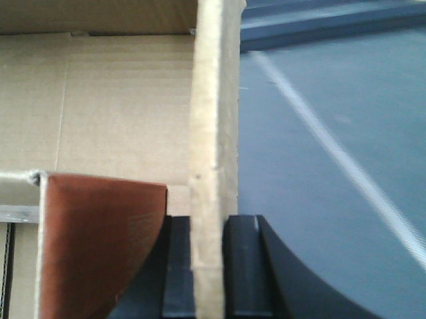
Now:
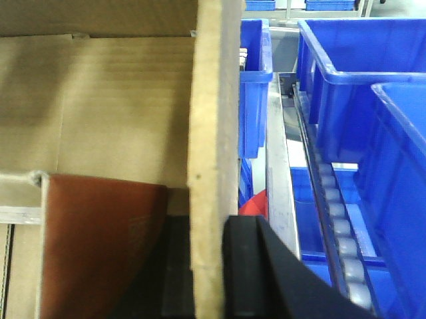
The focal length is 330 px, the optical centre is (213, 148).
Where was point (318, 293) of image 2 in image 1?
on the gripper
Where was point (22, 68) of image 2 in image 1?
[21, 67]
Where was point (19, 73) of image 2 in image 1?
[18, 71]
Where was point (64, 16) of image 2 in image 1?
[63, 14]
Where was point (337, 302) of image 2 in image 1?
on the gripper
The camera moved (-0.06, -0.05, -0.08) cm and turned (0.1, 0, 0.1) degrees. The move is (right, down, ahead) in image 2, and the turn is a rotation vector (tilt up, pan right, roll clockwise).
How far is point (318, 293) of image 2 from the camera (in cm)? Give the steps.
Match in image 1: it moves with the camera, so can't triangulate
Depth by eye ~ 7.0 cm
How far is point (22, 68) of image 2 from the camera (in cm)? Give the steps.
Match in image 1: (21, 67)
Lens distortion: small
Without the rotation = (21, 67) rotated by (-0.1, 0, -0.1) degrees = (21, 68)
Disparity in x = 21 - 22 = -1 px, too small to triangulate
Depth by eye ~ 30.7 cm
